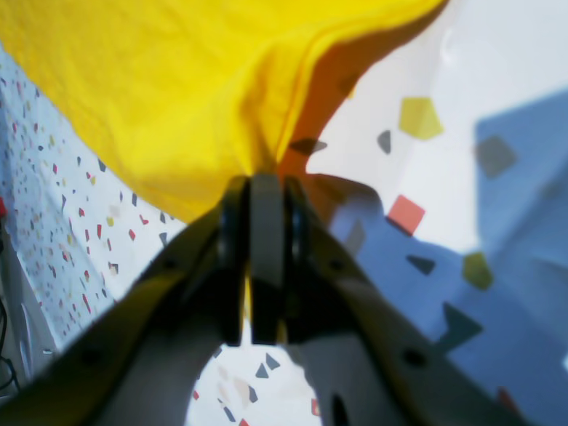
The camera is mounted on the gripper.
A straight line from the shirt at pixel x=168, y=75 to the surface at x=497, y=163 would be 14 cm long.
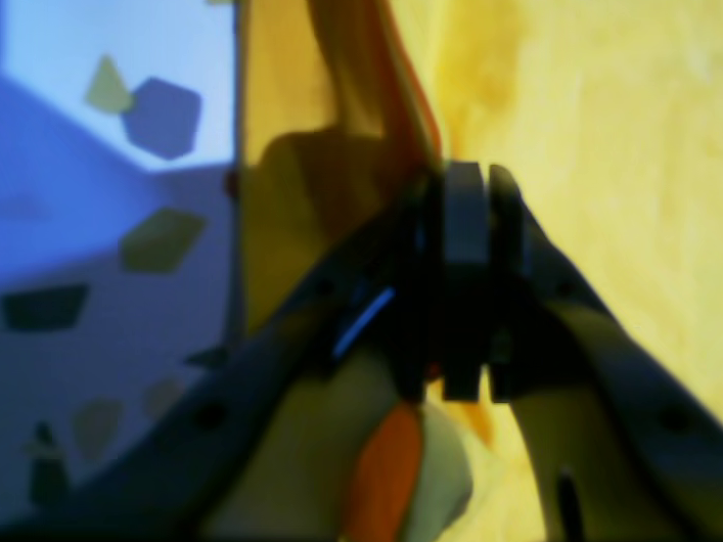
A straight line from the surface at x=329, y=198 to the surface at x=178, y=328 would be 4 cm long.
